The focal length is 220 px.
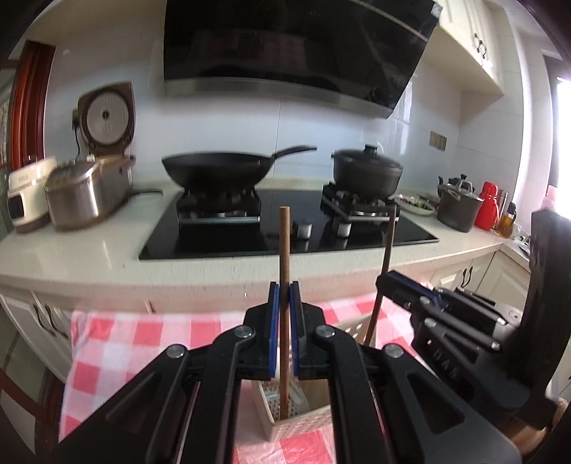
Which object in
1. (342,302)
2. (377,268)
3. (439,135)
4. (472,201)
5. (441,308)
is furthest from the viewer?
(439,135)

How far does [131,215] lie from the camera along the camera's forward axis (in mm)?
537

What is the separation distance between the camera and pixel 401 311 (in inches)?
17.07

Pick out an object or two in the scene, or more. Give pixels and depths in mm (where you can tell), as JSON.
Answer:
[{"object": "cream perforated utensil basket", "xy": [303, 421], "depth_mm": 149}, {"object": "brown wooden chopstick", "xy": [284, 257]}]

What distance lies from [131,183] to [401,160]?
1258 millimetres

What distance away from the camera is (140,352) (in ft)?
0.915

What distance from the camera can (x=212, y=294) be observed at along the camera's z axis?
1.140 feet

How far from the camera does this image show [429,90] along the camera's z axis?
85.6cm

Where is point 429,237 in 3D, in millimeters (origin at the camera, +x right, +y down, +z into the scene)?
(447, 8, 576)

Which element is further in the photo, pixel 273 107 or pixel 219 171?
pixel 273 107

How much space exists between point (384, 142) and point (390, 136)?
6.0 cm

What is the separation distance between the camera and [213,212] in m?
0.534

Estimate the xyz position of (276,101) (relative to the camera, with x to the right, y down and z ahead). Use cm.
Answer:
(-3.4, -52.8, 75.6)

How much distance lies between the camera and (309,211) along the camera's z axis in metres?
0.659

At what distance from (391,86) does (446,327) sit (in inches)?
36.50

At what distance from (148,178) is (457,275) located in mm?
1291

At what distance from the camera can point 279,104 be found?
765 millimetres

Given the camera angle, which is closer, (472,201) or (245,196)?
(245,196)
